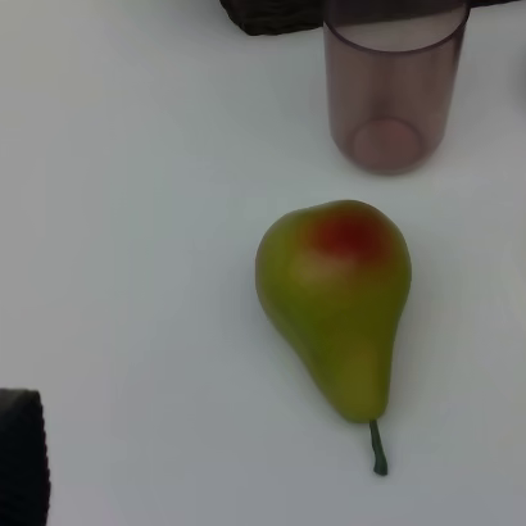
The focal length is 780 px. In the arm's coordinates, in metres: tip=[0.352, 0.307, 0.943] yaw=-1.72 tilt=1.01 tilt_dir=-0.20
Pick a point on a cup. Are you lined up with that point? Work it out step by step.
Cup: at (395, 63)
Spot straight below the gripper: below the picture
Offset right in the picture ≈ 0.063 m
Offset up in the picture ≈ 0.214 m
Picture right, in the arm's axes = (cos(yaw), sin(yaw)) = (cos(-1.72), sin(-1.72)) = (-0.149, -0.989)
Picture up, in the arm's axes = (-sin(yaw), cos(yaw)) = (0.989, -0.149)
Move = offset right * picture right + offset up * picture up = 0.063 * (-0.149, -0.989) + 0.214 * (0.989, -0.149) = (0.202, -0.094) m
New position = tip + move = (0.352, 0.307) + (0.202, -0.094) = (0.554, 0.213) m
Length of the move = sqrt(0.202^2 + (-0.094)^2) = 0.223 m
Lined up (within 0.02 m)? 0.223 >= 0.02, so no
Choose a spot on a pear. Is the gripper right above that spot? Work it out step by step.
Pear: at (336, 295)
Spot straight below the gripper: below the picture
Offset right in the picture ≈ 0.037 m
Offset up in the picture ≈ 0.117 m
Picture right, in the arm's axes = (cos(yaw), sin(yaw)) = (cos(-1.72), sin(-1.72)) = (-0.149, -0.989)
Picture up, in the arm's axes = (-sin(yaw), cos(yaw)) = (0.989, -0.149)
Move = offset right * picture right + offset up * picture up = 0.037 * (-0.149, -0.989) + 0.117 * (0.989, -0.149) = (0.110, -0.054) m
New position = tip + move = (0.352, 0.307) + (0.110, -0.054) = (0.462, 0.253) m
Length of the move = sqrt(0.110^2 + (-0.054)^2) = 0.123 m
Lined up (within 0.02 m)? 0.123 >= 0.02, so no
